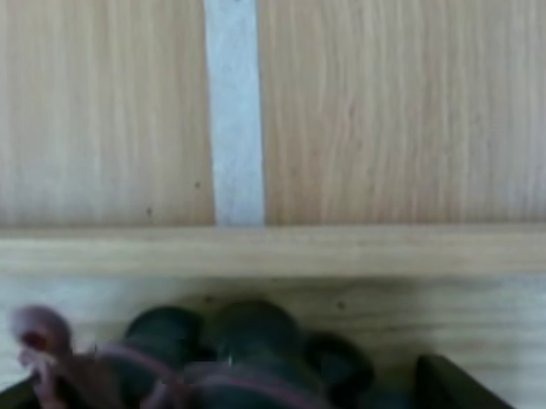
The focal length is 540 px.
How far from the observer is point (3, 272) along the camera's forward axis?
0.11 metres

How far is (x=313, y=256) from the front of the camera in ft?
0.33

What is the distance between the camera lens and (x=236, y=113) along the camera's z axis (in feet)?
0.41

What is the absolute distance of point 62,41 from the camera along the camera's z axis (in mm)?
130

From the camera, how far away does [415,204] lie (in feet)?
0.39

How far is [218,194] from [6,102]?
0.05 m

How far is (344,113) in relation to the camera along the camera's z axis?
12.0cm

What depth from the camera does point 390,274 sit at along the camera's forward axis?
99 millimetres

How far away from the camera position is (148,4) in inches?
4.96

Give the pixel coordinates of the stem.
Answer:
(48, 346)

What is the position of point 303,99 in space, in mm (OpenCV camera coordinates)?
(7, -23, 122)

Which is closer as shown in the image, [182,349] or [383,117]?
[182,349]

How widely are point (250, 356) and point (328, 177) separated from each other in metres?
0.05

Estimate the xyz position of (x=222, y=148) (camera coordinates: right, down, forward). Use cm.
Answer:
(-1.1, -1.3, 12.5)

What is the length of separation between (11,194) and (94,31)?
0.04m

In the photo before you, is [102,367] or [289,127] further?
[289,127]

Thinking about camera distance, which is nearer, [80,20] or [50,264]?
[50,264]

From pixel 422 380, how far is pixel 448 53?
2.75 inches
